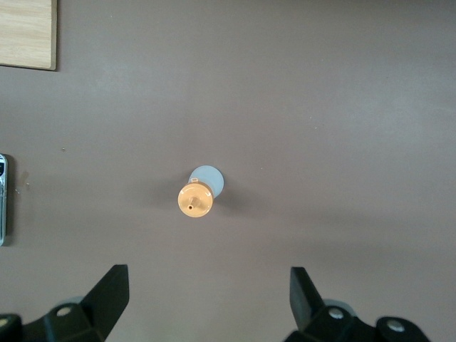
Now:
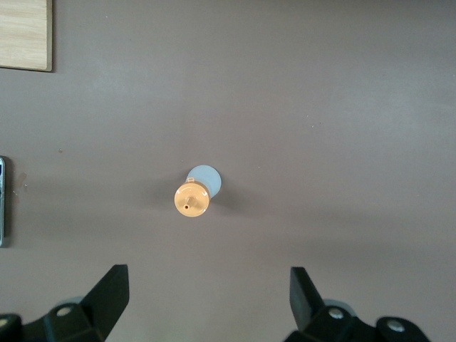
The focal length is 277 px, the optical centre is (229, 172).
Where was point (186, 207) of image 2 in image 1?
[190, 208]
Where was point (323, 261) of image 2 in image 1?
[325, 262]
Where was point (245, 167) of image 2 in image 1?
[248, 167]
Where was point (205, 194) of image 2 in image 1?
[209, 194]
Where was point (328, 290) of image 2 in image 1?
[328, 290]
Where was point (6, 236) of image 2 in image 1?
[7, 235]
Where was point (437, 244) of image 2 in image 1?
[438, 246]
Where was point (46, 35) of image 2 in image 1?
[51, 34]
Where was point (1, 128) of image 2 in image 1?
[4, 126]
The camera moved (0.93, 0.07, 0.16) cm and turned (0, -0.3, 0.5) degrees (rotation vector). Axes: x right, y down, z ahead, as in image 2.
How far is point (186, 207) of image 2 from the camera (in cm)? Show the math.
Match in image 1: (190, 208)
Lens distortion: small
With the camera's turn undone = (190, 208) rotated by (0, 0.3, -0.5) degrees = (192, 208)
Disparity in x = 192 - 186 = 6 px, too small to triangulate
Depth ~ 40.2 cm
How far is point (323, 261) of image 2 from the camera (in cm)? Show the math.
Match in image 1: (325, 262)
Lens distortion: small
With the camera's turn undone = (325, 262) rotated by (0, 0.3, -0.5) degrees = (327, 261)
Disparity in x = 327 - 323 = 4 px, too small to triangulate
Depth ~ 59.0 cm
